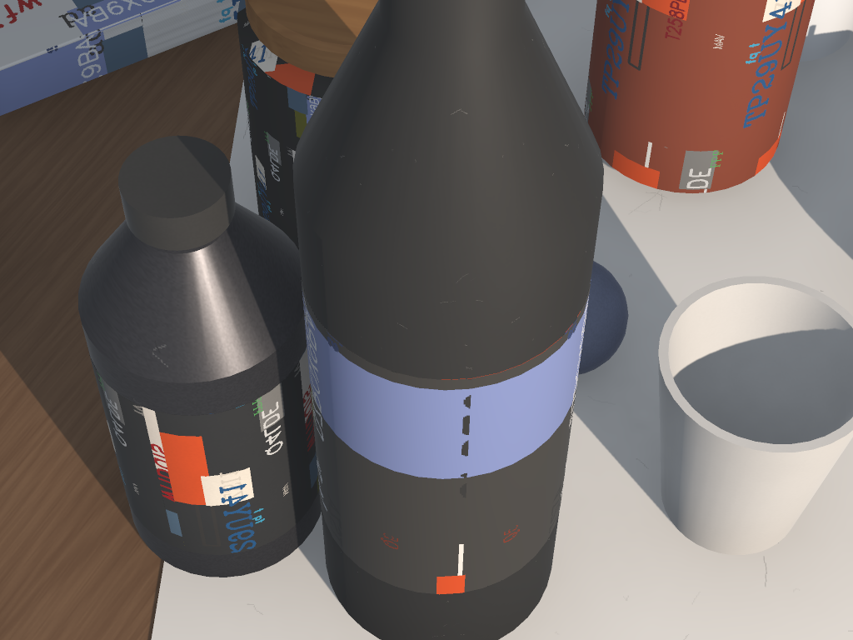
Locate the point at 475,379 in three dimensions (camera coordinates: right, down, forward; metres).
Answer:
(0.012, 0.015, 0.403)

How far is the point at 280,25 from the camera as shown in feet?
1.715

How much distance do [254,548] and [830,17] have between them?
333 millimetres

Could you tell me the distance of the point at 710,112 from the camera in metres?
0.601

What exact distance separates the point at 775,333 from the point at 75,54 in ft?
1.025

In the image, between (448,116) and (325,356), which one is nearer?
(448,116)

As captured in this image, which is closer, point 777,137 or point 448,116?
point 448,116

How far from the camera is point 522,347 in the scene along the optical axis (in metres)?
0.400

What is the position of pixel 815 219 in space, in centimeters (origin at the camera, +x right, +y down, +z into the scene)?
(15.2, -3.9, 63.6)

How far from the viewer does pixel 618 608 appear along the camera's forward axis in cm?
53.1

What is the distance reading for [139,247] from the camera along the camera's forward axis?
1.451ft

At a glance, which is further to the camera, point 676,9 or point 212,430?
point 676,9

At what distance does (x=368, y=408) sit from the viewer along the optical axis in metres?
0.422

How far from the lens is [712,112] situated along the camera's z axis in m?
0.601

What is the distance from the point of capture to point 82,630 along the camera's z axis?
526 mm

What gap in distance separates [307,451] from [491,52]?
19.8 centimetres

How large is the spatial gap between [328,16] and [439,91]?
0.184m
